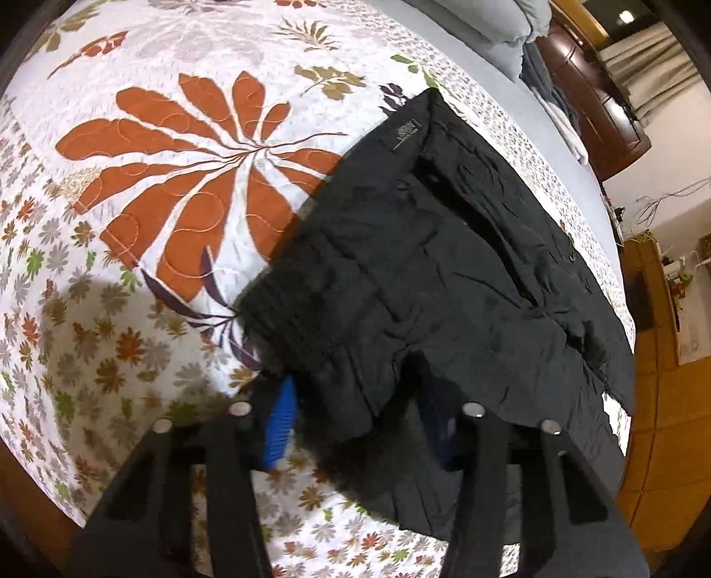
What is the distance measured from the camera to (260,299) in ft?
0.340

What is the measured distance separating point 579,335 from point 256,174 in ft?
1.074

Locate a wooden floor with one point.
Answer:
[658,445]

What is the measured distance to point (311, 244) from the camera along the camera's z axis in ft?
0.378

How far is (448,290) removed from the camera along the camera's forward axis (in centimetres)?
15.4

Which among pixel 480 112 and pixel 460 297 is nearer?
pixel 460 297

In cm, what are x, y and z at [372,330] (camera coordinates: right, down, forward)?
(0.7, 1.6, 11.7)

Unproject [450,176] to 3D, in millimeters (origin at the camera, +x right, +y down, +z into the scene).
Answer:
(72, -89, 188)

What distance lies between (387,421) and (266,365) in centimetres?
5.6

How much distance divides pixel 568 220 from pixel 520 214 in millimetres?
343

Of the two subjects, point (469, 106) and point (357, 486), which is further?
point (469, 106)

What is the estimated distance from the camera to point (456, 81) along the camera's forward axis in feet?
1.206

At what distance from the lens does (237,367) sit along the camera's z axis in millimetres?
99

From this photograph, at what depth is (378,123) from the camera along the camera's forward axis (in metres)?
0.195

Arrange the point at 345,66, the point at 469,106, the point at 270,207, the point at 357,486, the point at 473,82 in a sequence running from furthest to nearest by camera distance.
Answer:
the point at 473,82, the point at 469,106, the point at 345,66, the point at 270,207, the point at 357,486

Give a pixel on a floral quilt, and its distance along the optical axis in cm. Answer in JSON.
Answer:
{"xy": [178, 178], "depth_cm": 10.3}

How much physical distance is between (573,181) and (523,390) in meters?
0.812

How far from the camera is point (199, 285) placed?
0.325 ft

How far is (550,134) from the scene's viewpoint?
64.9cm
